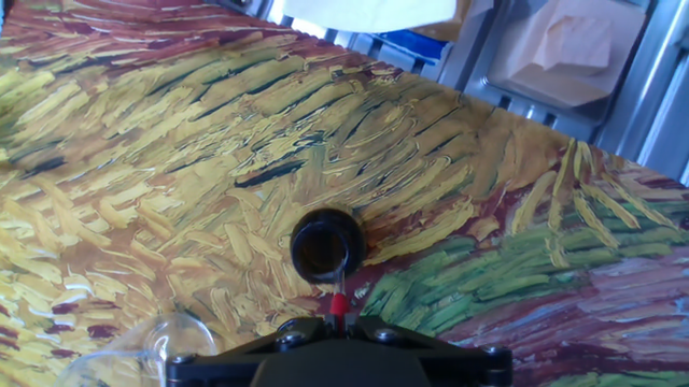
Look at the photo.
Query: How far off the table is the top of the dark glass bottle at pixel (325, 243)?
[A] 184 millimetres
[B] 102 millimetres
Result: [B]
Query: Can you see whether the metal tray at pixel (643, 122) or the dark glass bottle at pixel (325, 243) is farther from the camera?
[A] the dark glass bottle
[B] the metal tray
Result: [B]
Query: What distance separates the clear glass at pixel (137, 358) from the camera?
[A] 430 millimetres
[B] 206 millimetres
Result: [A]
